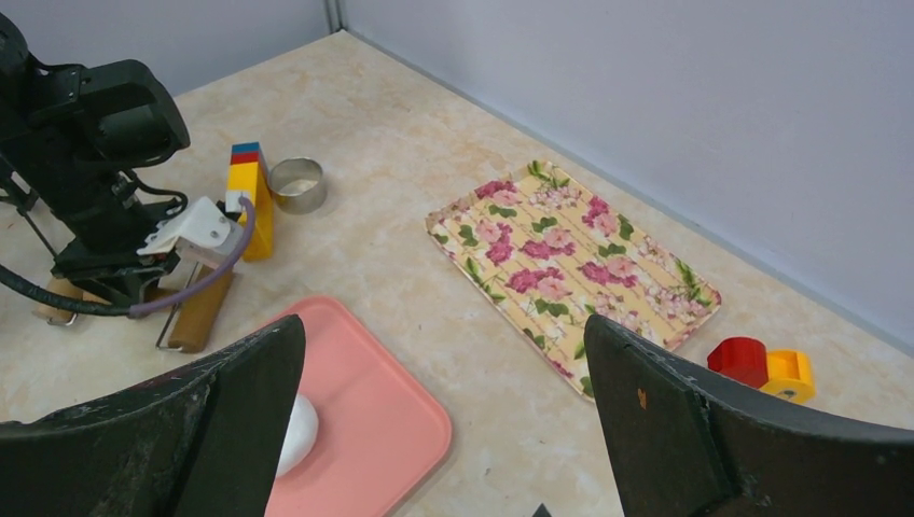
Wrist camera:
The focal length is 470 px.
Question: If the arm swaps the places of the coloured block located at (737, 360) and the wooden rolling pin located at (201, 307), which way does the coloured block located at (737, 360) travel in the image, right or left?
[1] right [2] left
Answer: [2]

Question: If the coloured block located at (737, 360) got shoved away from the wooden rolling pin, would it move to the right from the camera's view?
[1] no [2] yes
Answer: [2]

